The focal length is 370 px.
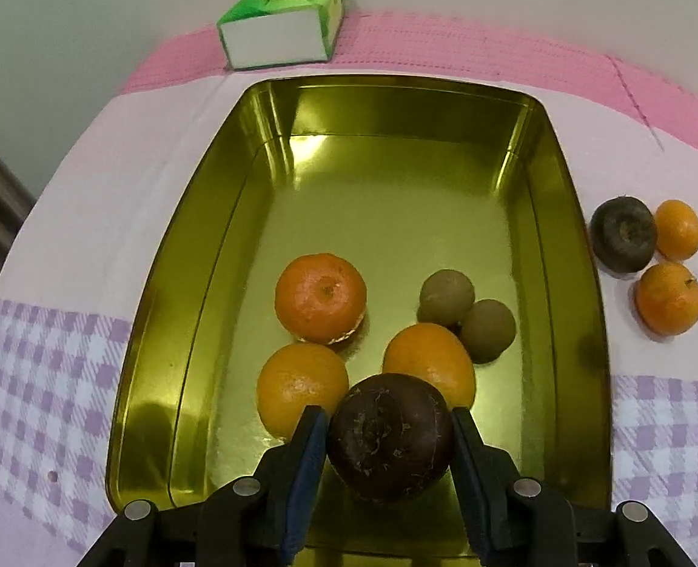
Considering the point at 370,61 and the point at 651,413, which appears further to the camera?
the point at 370,61

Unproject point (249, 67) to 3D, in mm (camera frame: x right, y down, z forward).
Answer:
(-97, -205, 300)

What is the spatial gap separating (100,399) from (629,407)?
271 millimetres

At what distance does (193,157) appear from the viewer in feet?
0.792

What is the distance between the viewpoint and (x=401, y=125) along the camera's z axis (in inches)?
8.61

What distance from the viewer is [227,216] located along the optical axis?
19.6cm

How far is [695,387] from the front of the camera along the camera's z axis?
132 millimetres

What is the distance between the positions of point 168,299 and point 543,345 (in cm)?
17.1

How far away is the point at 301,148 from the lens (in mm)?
229

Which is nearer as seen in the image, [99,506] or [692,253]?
[99,506]

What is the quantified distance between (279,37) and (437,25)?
0.570 feet

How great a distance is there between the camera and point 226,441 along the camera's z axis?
0.484ft

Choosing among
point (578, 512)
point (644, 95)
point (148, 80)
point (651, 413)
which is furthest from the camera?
point (148, 80)

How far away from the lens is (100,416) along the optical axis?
0.156 m

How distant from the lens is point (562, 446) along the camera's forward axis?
0.125m

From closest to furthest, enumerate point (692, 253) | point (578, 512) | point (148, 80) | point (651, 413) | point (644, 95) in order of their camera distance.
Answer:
point (578, 512)
point (651, 413)
point (692, 253)
point (644, 95)
point (148, 80)

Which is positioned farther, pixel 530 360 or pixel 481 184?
pixel 481 184

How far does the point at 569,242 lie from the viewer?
142mm

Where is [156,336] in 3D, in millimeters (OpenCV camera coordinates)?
(-80, 20, 139)

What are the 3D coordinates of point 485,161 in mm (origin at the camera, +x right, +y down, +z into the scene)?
(84, -79, 215)

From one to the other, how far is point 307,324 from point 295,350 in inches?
0.53

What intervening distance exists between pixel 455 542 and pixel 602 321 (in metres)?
0.104

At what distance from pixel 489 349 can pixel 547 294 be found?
0.051m
